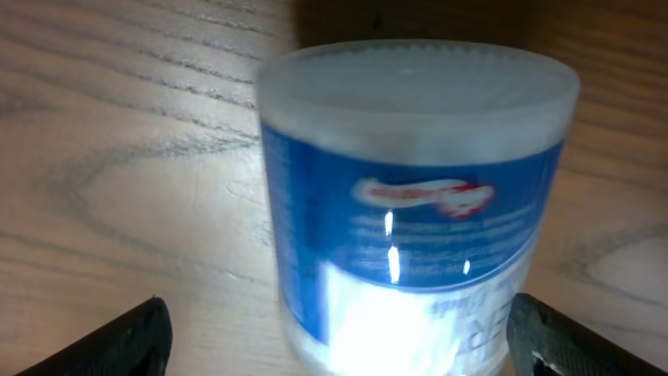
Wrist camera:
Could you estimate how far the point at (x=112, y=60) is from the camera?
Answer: 129 millimetres
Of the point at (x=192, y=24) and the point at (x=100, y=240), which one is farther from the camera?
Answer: The point at (x=100, y=240)
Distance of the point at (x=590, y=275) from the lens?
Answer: 181 millimetres
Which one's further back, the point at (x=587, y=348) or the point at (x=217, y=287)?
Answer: The point at (x=217, y=287)
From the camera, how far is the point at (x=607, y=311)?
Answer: 195 millimetres
